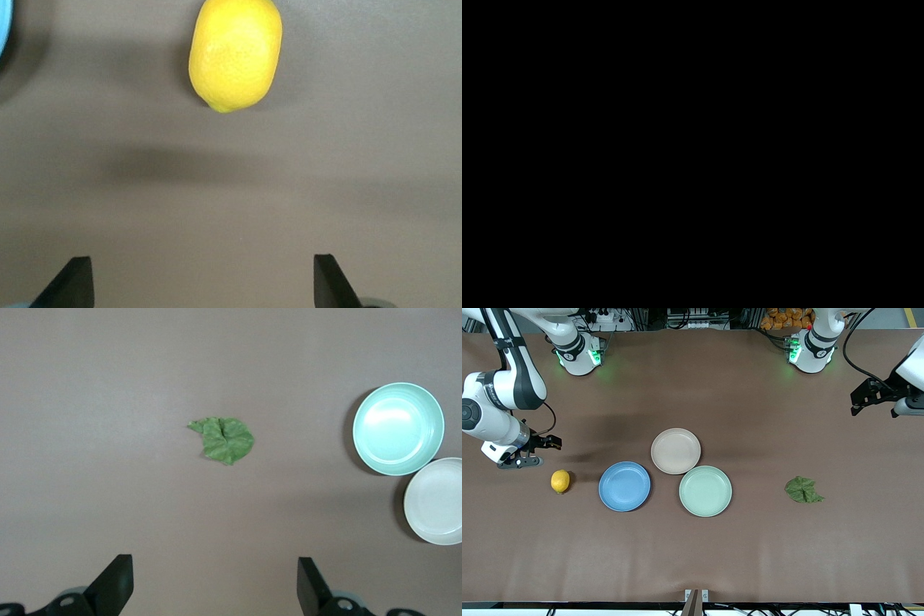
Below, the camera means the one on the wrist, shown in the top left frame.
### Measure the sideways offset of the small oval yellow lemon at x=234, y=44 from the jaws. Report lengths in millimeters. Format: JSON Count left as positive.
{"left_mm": -15}

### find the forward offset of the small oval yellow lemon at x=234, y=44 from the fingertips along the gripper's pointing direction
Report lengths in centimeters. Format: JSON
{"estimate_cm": 7.5}

